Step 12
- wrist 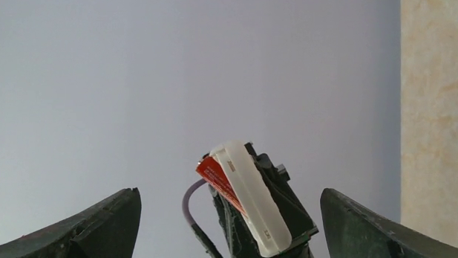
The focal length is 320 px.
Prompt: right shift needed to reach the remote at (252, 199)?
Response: yes

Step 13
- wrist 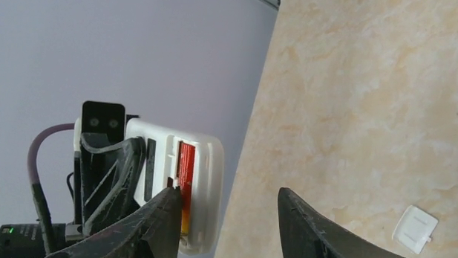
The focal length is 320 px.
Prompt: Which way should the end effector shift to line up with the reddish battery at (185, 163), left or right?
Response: left

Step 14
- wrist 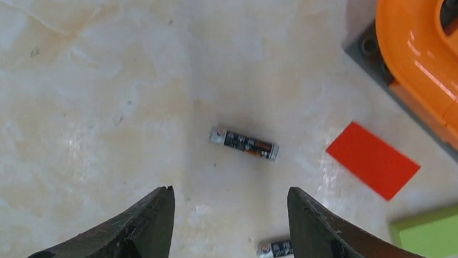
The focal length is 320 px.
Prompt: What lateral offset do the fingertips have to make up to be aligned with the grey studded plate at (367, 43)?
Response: right: 78 millimetres

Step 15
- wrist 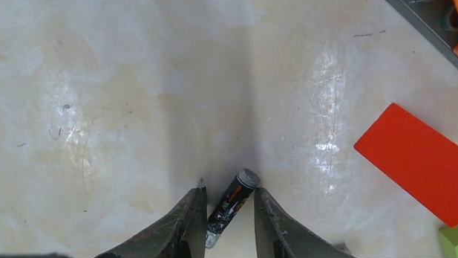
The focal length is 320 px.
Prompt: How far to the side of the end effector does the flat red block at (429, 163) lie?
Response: right: 80 millimetres

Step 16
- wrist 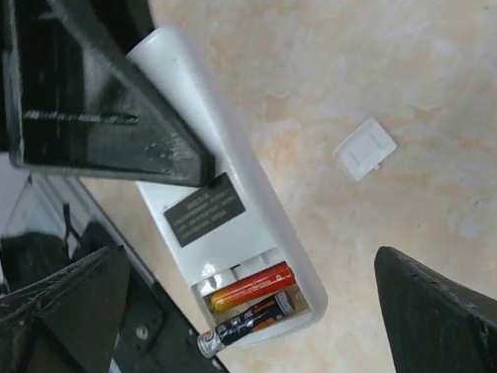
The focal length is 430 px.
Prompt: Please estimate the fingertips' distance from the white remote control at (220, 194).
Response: 30 millimetres

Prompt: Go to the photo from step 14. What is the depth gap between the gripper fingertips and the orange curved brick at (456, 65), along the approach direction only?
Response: 58 millimetres

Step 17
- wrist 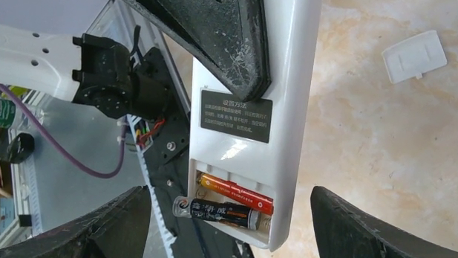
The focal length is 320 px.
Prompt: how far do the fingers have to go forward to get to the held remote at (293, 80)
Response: 13 millimetres

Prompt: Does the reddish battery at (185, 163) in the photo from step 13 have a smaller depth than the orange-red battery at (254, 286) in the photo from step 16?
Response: yes

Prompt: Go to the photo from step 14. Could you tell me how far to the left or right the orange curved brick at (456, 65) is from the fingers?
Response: right: 118 millimetres

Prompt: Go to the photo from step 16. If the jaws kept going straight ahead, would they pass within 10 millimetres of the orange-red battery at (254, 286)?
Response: no

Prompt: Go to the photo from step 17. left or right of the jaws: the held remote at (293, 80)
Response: right

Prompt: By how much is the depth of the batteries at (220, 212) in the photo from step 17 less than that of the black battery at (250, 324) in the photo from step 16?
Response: 23 millimetres

